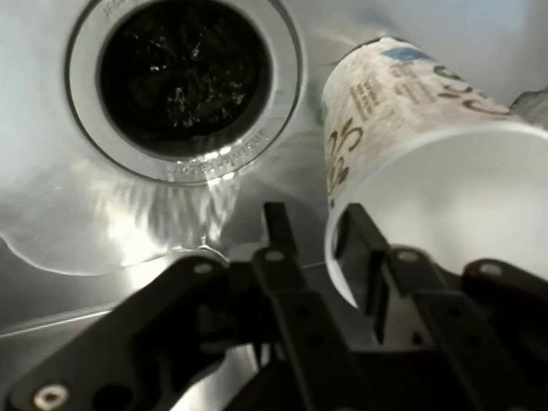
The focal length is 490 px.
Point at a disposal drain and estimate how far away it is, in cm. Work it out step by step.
Position in the image: (185, 64)
Opposite edges: (74, 39), (294, 104)
Size in the image = √((294 - 74)² + (104 - 39)²) = 229 px
Physical size ≈ 11.6 cm
Distance = focal length × physical size / size in the image = 490 × 11.6 / 229 = 24.8 cm
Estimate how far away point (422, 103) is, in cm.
15.9
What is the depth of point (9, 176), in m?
0.265
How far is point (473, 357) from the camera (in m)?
0.084
